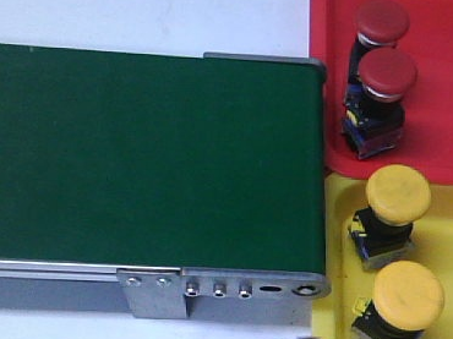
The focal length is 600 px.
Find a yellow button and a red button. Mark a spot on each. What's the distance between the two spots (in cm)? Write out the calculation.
Yellow button: pixel (408, 299), depth ≈ 31.4 cm
Red button: pixel (381, 18), depth ≈ 40.9 cm
Gap across the image ≈ 17.8 cm
Depth gap = 40.9 - 31.4 = 9.5 cm
Straight-line distance = sqrt(gap across the image^2 + depth gap^2) = sqrt(17.8^2 + 9.5^2) = 20.2 cm
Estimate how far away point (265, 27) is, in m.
0.51
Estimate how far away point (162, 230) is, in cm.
33.0
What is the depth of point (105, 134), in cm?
35.8
